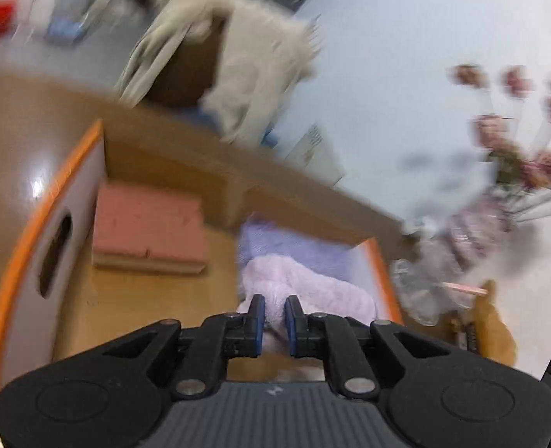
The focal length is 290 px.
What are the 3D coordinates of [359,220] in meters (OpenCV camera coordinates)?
(0.161, -0.008, 0.539)

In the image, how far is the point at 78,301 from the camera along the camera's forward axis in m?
0.177

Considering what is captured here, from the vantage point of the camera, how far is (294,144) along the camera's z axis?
4.970ft

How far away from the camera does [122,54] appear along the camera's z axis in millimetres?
1912

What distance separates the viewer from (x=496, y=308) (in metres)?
0.509

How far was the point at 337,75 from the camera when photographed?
4.419 feet

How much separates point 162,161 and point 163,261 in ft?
0.299

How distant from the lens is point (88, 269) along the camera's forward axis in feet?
0.647

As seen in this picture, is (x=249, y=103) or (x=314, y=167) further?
(x=314, y=167)

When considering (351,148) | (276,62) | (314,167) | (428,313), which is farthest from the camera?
(314,167)

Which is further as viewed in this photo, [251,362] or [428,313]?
[428,313]

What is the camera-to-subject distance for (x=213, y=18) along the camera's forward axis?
27.27 inches

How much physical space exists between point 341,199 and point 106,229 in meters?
0.439

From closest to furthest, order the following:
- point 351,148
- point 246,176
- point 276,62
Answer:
1. point 246,176
2. point 276,62
3. point 351,148

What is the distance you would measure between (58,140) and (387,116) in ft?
3.437

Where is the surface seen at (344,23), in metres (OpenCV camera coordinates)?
(0.419, -1.230, 1.421)

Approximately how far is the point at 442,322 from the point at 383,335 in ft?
1.782

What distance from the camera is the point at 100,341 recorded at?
0.168m

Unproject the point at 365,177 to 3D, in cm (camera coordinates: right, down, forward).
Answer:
(33.0, -17.3, 102.0)

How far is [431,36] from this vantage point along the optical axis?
0.854 meters

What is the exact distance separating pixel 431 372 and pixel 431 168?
871 mm

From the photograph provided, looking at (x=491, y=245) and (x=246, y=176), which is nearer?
(x=246, y=176)

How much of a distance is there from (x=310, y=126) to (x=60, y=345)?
145.2 centimetres
